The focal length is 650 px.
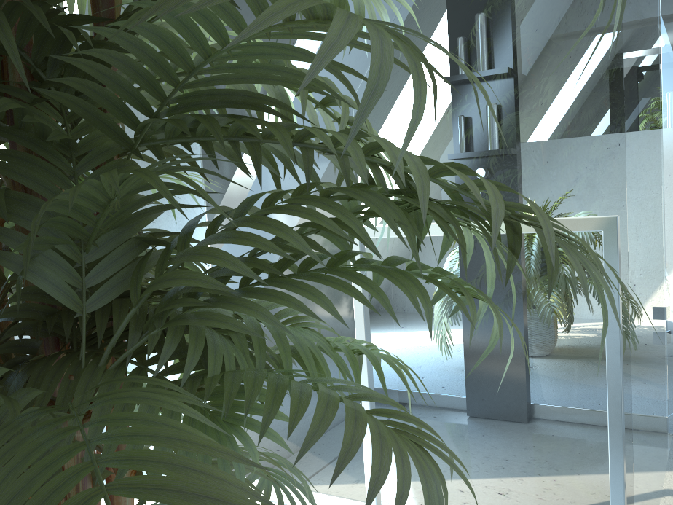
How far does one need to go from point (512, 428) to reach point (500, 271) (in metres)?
1.19

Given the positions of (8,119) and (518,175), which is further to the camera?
(518,175)

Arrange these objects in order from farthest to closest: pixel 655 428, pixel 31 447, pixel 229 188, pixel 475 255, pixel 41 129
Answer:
pixel 655 428
pixel 229 188
pixel 475 255
pixel 41 129
pixel 31 447

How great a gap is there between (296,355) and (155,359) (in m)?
0.13

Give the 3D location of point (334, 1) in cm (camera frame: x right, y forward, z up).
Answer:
(0, 85, 33)

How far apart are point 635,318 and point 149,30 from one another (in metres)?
2.33

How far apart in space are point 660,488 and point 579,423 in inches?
25.9

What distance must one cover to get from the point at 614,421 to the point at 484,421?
1.18 feet

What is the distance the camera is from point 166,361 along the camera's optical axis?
1.76ft

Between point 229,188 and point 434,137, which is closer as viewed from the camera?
point 434,137

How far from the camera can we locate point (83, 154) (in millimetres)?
572

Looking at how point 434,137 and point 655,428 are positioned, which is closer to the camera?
point 434,137

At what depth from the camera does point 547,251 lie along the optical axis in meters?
0.56

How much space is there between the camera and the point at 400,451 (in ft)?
1.35

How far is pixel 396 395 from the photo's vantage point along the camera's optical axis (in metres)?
1.76

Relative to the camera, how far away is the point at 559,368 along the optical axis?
60.3 inches

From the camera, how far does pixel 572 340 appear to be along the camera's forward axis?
1508mm

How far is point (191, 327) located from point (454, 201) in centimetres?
24

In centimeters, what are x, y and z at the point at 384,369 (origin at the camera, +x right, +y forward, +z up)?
(13, 177, -32)

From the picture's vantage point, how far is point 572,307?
150cm

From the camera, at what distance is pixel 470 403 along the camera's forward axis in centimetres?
165

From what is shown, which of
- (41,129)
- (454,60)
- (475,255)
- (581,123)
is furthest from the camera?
(475,255)

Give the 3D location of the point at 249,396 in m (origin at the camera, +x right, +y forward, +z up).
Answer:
(-0.06, 0.46, -0.10)
